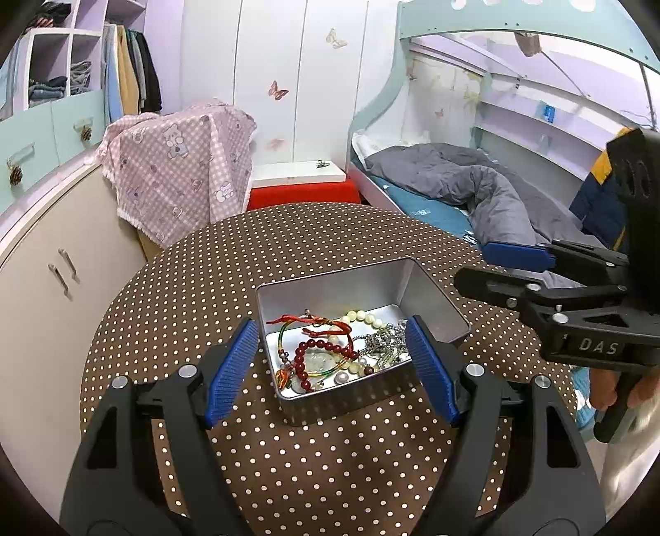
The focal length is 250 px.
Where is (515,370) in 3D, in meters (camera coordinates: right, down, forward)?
(0.193, 0.121, 0.195)

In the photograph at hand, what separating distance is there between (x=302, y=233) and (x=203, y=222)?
716mm

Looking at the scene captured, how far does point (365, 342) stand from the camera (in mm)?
228

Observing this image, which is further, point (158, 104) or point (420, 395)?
point (158, 104)

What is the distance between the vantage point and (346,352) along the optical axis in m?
0.204

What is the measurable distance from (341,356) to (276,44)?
1644 mm

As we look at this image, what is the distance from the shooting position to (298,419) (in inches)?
5.84

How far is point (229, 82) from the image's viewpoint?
1.174 metres

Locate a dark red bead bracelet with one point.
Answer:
(325,351)

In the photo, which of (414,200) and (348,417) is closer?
(348,417)

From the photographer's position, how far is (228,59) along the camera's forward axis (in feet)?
3.536

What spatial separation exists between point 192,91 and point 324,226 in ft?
4.721

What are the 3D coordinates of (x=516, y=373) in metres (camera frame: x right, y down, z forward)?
(0.193, 0.124, 0.192)

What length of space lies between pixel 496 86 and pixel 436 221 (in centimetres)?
159.5

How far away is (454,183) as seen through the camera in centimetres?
110.8

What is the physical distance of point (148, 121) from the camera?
0.739 meters

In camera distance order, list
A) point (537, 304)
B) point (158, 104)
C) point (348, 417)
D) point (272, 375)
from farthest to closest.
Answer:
point (158, 104)
point (348, 417)
point (272, 375)
point (537, 304)

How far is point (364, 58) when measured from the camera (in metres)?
1.282
